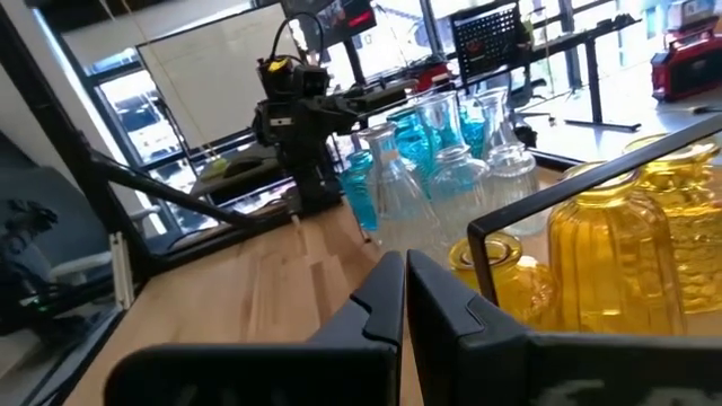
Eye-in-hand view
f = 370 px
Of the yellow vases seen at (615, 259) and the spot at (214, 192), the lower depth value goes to the yellow vases seen at (615, 259).
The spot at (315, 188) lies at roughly 2.4 feet from the camera.
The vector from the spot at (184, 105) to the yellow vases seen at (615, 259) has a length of 11.0 feet.
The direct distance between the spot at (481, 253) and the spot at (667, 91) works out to 12.6 feet.
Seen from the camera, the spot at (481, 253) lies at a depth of 0.5 feet.
